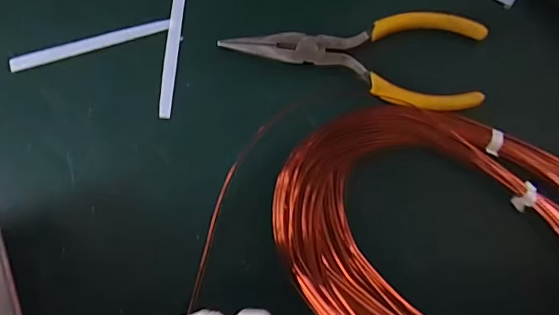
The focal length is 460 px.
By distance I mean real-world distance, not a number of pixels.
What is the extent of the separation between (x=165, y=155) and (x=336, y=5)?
14.7cm

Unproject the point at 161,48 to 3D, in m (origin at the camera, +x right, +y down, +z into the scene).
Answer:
(-0.056, -0.052, 0.220)

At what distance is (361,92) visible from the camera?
0.216 m

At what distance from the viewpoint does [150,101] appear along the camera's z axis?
216mm

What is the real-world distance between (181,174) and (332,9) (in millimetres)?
146

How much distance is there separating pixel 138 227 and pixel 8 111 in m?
0.082

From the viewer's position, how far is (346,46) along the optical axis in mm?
215

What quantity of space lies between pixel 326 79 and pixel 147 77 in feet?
0.278

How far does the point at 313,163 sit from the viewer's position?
8.01 inches

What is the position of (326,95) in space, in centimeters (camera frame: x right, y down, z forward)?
(2.2, -2.9, 21.4)

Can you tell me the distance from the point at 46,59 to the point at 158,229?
0.096 metres

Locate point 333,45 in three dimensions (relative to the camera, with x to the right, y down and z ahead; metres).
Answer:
(0.025, -0.052, 0.214)

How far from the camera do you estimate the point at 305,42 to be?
21.4 cm

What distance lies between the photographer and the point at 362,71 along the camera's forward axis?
0.214 meters

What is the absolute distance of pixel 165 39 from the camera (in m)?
0.220

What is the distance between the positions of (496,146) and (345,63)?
0.259 feet

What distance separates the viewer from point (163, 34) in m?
0.220

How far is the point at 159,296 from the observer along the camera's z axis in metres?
0.207
